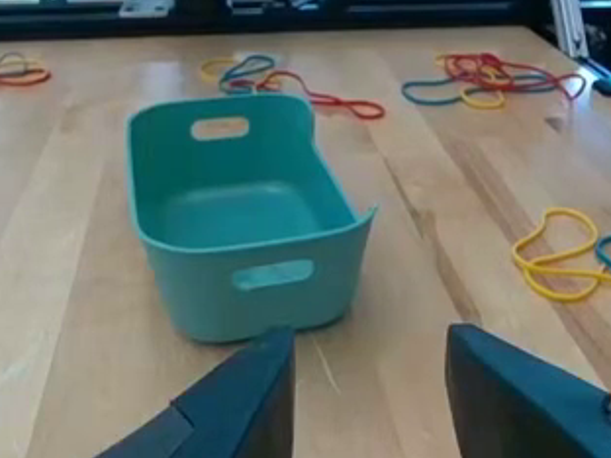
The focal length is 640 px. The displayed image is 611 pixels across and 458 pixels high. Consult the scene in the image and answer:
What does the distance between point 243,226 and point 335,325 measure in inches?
3.74

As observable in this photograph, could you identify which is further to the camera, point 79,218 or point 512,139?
point 512,139

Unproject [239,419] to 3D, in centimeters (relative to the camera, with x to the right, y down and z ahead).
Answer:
(-0.7, 2.1, 7.0)

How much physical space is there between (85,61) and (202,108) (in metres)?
0.290

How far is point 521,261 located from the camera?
0.335 meters

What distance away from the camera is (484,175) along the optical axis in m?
0.421

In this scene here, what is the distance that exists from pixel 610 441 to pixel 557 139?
1.437 feet

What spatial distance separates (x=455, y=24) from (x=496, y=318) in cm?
50.7

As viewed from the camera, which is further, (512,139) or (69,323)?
(512,139)

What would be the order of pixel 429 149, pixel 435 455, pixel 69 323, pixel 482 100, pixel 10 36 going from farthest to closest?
pixel 10 36 → pixel 482 100 → pixel 429 149 → pixel 69 323 → pixel 435 455

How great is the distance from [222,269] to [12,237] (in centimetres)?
17.1

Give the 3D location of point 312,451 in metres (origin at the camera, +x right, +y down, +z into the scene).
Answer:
(0.003, 0.084, 0.236)

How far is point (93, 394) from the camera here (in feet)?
0.855

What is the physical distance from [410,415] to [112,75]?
443 millimetres

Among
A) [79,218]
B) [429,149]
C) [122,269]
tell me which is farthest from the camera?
[429,149]

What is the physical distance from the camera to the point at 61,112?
0.504m

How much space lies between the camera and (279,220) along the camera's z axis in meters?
0.368

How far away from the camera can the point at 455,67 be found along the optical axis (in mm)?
595

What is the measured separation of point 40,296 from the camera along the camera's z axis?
314 millimetres

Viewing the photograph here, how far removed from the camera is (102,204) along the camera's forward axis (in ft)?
1.275

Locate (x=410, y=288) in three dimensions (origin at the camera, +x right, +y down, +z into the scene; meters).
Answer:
(0.053, 0.030, 0.319)

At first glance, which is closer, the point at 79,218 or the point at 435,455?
the point at 435,455

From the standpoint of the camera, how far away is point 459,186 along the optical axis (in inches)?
15.97
